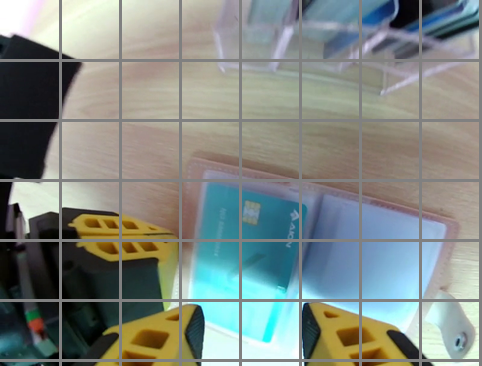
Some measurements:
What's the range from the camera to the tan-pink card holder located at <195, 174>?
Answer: 145 millimetres
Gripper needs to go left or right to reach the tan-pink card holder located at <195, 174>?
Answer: Left
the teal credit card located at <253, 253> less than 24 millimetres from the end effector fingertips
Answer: No
